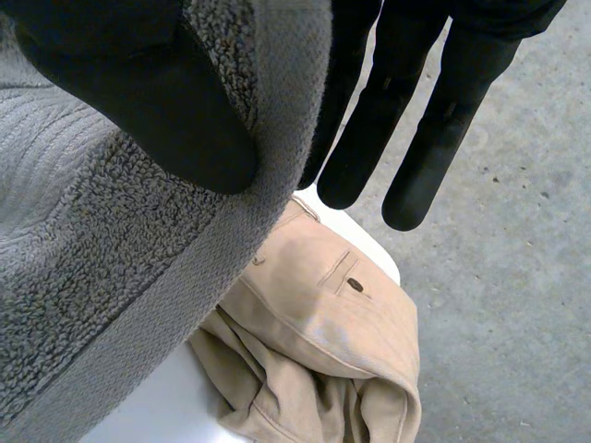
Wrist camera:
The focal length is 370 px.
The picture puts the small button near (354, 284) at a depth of 31 centimetres.
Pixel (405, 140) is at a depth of 58 centimetres.
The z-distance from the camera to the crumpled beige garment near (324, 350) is 21 centimetres.
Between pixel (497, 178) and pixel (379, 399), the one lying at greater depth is pixel (497, 178).
